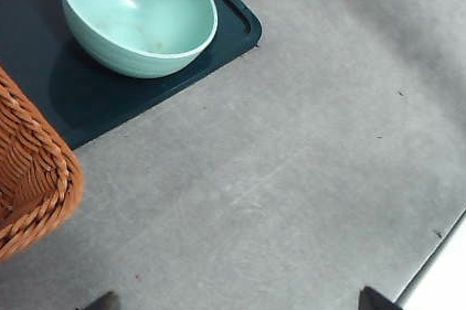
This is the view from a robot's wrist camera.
The wicker basket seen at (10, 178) is located 9.8 inches from the end effector's fingertips.
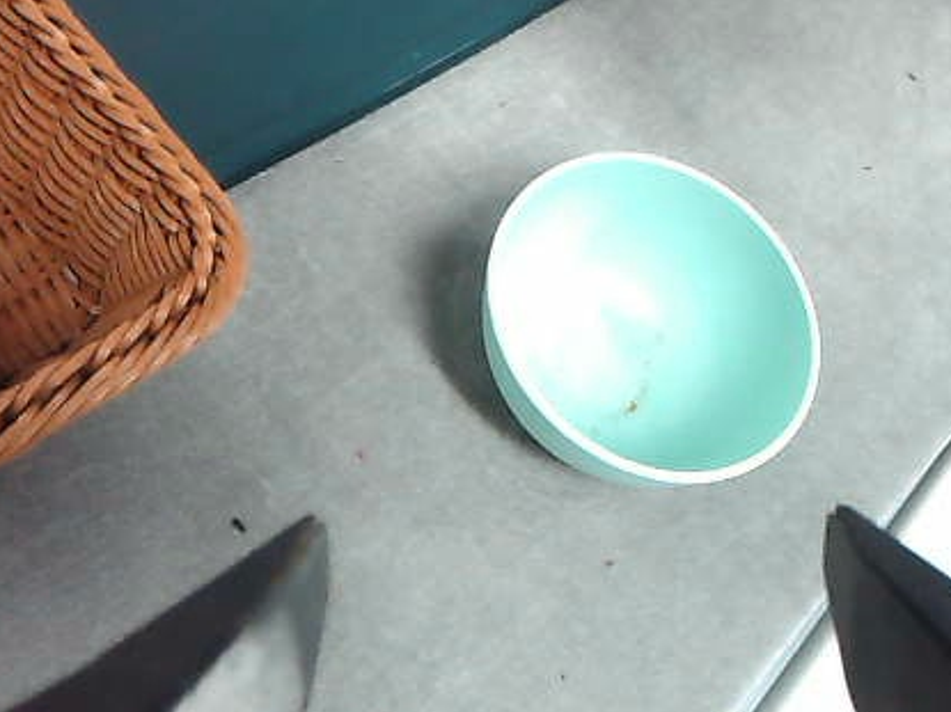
The wicker basket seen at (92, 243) is located 9.8 inches from the end effector's fingertips.
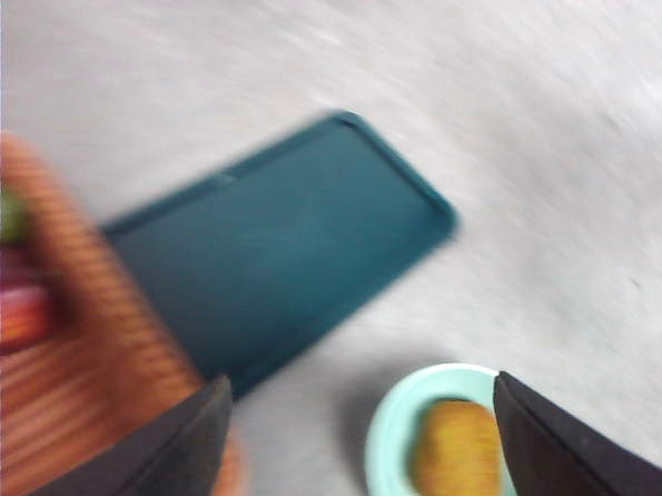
The green fruit is located 11.4 inches from the end effector's fingertips.
